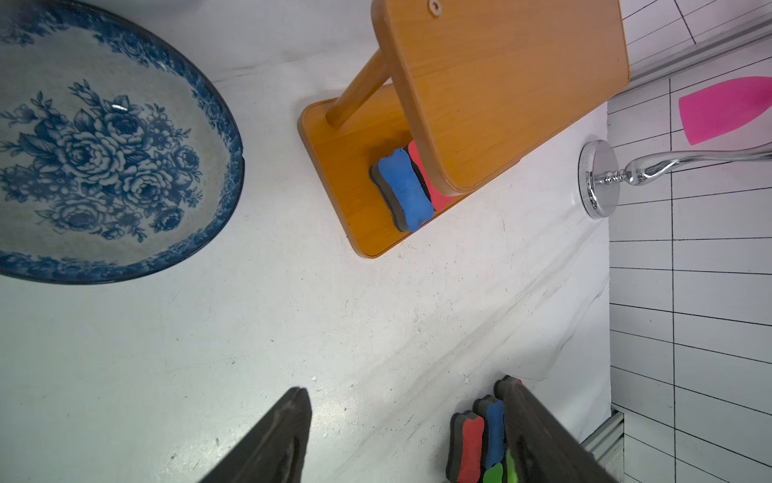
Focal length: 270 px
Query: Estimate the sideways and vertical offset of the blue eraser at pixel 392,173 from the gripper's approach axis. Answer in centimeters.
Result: 0.6 centimeters to the left / 2.9 centimeters up
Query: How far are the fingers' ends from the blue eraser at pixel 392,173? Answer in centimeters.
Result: Approx. 18.5 centimeters
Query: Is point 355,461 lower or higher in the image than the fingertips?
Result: Lower
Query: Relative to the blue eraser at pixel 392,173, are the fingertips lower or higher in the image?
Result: Lower
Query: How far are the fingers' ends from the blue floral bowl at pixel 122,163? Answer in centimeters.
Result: Approx. 20.2 centimeters
